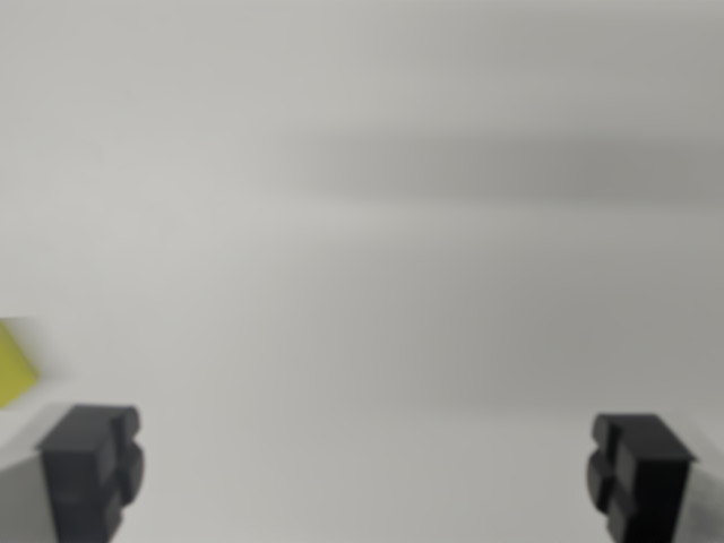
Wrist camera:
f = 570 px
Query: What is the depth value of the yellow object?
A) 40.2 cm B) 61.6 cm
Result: A)
